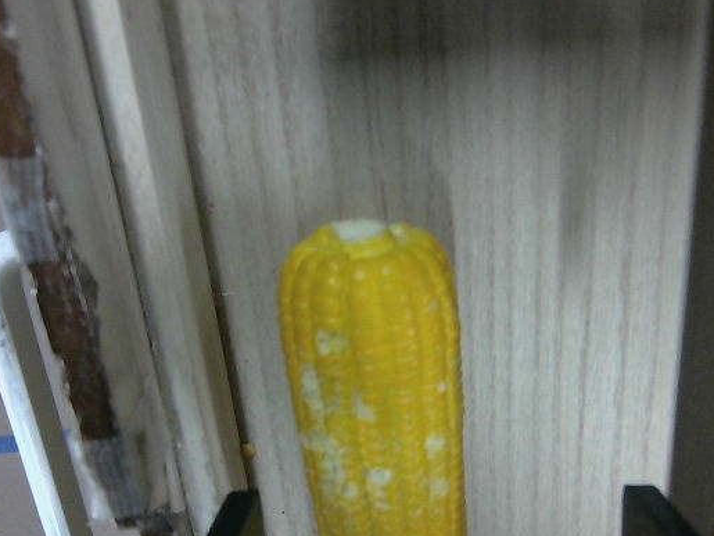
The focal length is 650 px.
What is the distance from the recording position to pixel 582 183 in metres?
0.200

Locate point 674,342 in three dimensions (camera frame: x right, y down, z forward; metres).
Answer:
(0.109, 0.025, 0.216)

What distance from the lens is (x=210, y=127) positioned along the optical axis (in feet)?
0.631

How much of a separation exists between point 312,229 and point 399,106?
0.046 m

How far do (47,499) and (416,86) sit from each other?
0.162 meters

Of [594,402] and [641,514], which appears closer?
[641,514]

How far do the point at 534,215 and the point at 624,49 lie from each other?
55 millimetres

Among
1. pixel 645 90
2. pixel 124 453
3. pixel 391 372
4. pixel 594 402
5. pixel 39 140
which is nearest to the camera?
pixel 39 140

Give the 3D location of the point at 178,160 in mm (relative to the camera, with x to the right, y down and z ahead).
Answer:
(-49, -30, 182)

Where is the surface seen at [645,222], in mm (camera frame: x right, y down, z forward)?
(92, -14, 202)

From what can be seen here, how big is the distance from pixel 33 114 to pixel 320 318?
0.079 metres

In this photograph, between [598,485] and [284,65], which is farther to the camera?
[598,485]

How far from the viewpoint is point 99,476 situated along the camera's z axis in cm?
14.7

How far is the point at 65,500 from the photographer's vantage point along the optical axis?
0.197m

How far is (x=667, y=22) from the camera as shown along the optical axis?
182mm

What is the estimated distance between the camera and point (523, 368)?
0.724ft

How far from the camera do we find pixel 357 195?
0.661 ft

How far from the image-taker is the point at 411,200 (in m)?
0.202

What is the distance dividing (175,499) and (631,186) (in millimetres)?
163

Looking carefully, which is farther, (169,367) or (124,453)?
(169,367)

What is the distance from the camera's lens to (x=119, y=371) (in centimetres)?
14.8

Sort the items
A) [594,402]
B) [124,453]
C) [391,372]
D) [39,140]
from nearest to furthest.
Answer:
[39,140] → [124,453] → [391,372] → [594,402]

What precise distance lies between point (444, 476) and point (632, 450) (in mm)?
86
